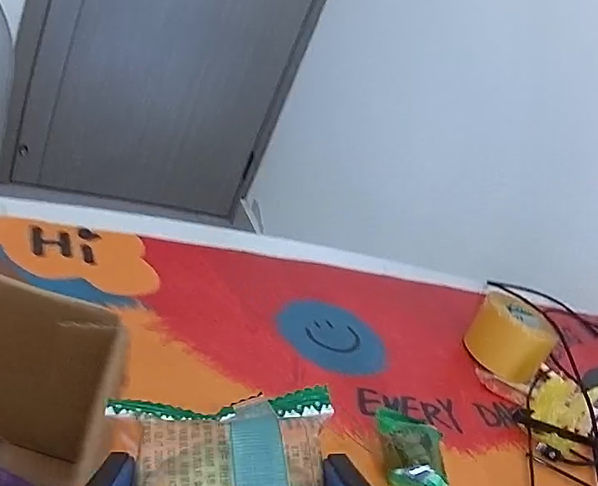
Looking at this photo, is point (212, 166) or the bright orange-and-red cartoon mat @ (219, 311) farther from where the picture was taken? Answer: Point (212, 166).
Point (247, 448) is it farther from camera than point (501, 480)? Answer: No.
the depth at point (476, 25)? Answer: About 50.4 inches.
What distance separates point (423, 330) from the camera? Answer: About 22.3 inches.
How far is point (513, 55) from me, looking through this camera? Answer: About 46.0 inches.
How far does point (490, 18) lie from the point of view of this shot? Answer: About 48.8 inches.
